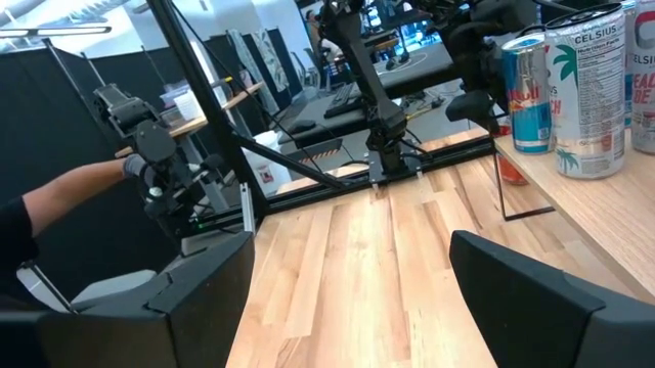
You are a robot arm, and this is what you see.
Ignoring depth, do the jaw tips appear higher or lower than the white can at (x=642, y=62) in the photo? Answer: lower
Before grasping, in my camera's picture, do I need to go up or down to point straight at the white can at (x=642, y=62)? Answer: up
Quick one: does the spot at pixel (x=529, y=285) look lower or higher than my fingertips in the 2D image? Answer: lower
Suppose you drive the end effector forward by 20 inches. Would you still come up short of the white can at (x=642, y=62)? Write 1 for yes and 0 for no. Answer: 0
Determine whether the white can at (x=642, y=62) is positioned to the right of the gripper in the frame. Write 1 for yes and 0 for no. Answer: 1
